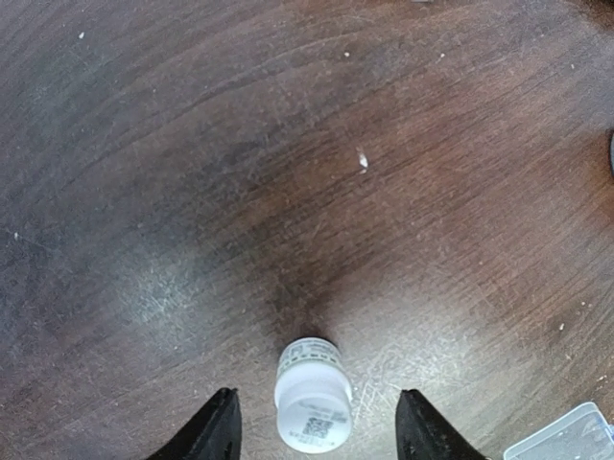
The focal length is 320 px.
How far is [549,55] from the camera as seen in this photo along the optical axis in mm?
139

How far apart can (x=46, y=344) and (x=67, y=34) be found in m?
0.187

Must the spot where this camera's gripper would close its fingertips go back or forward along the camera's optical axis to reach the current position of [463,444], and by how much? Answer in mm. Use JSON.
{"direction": "back", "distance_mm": 34}

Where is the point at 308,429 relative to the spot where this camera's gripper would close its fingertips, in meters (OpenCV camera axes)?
(-0.004, 0.010, 0.001)

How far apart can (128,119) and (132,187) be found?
0.035m

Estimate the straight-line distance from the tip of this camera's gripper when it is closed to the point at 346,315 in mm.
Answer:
55

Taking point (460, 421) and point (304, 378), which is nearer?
point (304, 378)

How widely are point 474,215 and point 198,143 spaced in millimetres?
134

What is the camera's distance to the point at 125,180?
0.136 metres

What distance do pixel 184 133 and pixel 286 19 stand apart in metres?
0.075

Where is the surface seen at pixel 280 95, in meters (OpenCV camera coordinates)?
(-0.016, -0.065, 0.136)

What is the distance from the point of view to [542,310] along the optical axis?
0.147 m

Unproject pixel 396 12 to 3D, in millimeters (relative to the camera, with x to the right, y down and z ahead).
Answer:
(42, -117, 135)

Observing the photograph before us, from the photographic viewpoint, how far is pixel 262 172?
0.138 m

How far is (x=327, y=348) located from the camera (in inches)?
5.25

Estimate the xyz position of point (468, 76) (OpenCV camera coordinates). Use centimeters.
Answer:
(7.8, -8.4, 13.8)

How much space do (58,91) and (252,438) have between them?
8.73 inches

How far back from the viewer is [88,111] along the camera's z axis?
0.435ft

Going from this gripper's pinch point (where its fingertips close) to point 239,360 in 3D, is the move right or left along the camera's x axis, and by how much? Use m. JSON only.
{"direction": "left", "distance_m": 0.037}

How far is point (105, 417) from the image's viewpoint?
0.143 meters

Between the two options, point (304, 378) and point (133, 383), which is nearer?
point (304, 378)

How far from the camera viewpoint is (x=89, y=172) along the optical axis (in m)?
0.135

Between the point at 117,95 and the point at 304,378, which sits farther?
the point at 117,95

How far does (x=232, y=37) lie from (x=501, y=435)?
0.270 meters

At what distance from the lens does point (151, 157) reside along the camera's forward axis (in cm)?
13.6
